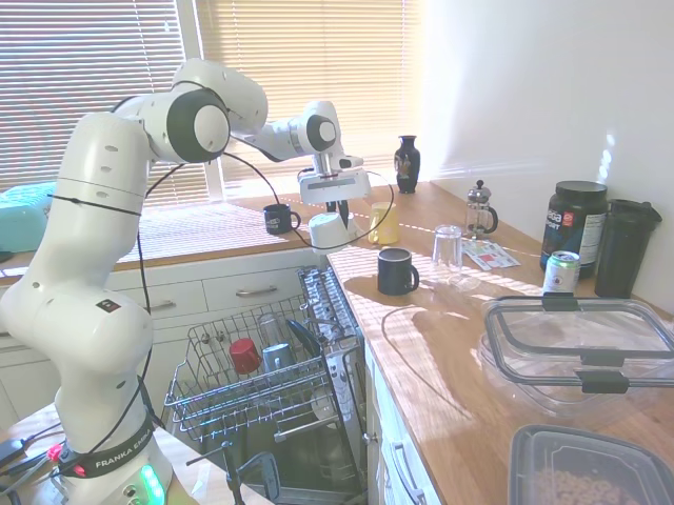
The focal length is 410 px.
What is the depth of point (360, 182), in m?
1.048
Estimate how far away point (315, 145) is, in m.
0.961
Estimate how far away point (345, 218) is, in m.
1.120
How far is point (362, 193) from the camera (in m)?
1.056
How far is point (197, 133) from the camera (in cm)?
59.9
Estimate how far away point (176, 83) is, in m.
0.681
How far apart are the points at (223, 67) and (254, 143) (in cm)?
24.9
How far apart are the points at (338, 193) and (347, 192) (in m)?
0.025
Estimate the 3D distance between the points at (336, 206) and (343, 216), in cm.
3.5
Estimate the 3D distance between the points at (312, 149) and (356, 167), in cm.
13.8
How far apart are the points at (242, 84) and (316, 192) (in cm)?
42.0
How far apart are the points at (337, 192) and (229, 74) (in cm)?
44.5
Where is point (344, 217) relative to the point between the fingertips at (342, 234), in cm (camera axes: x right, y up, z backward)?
0.5, 4.4, 2.5
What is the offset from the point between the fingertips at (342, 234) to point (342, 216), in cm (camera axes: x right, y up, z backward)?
0.0, 4.7, 2.8
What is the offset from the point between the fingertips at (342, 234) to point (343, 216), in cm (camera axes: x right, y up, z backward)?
0.2, 4.7, 3.0
